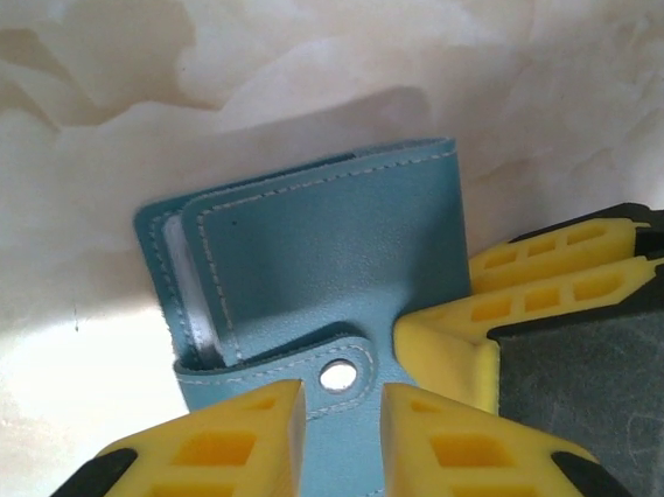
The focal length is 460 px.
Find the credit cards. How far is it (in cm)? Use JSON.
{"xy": [190, 285], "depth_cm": 11.0}
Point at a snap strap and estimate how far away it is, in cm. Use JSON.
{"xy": [267, 365], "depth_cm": 11.1}
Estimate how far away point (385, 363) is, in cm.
12.6
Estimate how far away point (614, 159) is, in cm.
16.2
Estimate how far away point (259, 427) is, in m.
0.072
